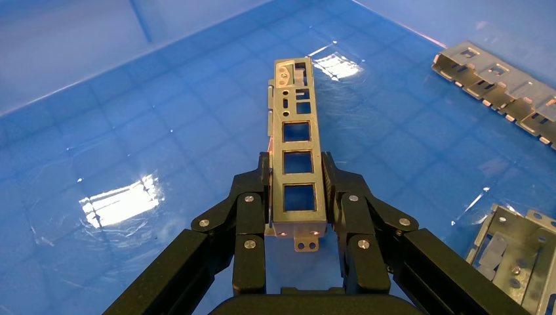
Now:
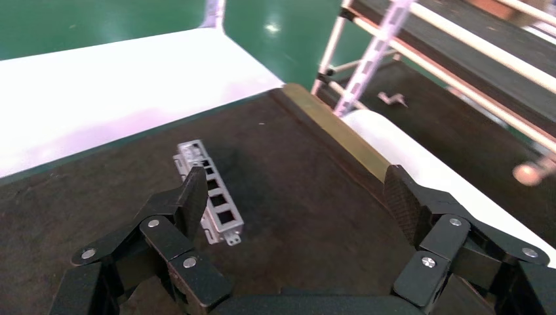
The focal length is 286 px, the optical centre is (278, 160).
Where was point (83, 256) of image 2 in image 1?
on the gripper
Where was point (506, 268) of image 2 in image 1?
on the gripper
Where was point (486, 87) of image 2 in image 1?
out of view
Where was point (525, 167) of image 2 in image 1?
out of view
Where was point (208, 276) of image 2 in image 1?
on the gripper
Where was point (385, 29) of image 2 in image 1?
out of view
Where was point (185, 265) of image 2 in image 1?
on the gripper
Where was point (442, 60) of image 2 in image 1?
out of view
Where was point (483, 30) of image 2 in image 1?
out of view
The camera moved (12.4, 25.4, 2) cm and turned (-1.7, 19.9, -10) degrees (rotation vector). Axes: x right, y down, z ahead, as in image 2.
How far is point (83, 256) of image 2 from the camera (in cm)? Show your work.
Same point in image 1: it moves with the camera, so can't triangulate
Depth ≈ 9.2 cm
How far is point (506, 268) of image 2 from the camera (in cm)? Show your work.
Same point in image 1: it moves with the camera, so can't triangulate
Depth ≈ 9.4 cm
